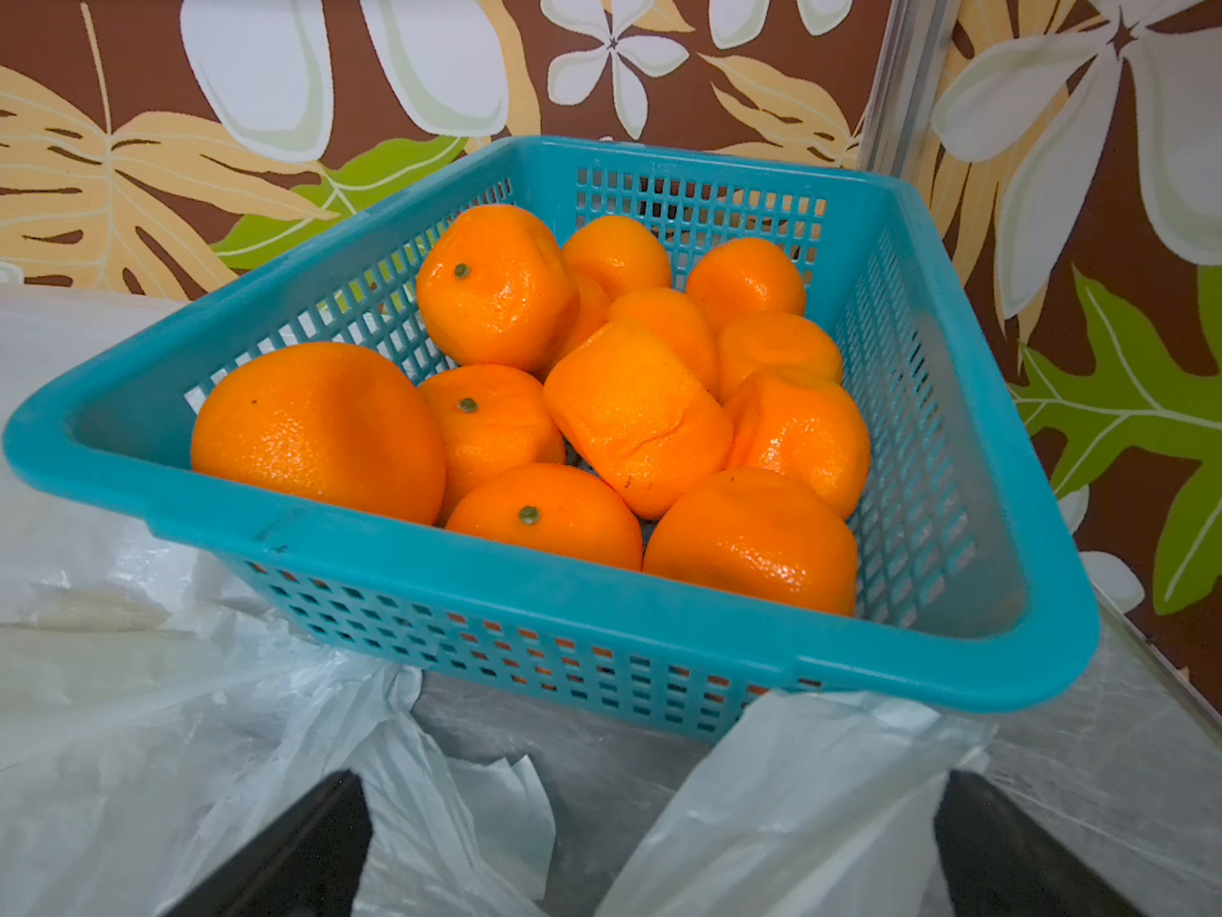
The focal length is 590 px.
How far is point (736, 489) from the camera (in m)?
0.206
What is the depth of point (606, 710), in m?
0.182
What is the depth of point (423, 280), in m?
0.268
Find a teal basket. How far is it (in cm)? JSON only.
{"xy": [988, 644], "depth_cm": 11.4}
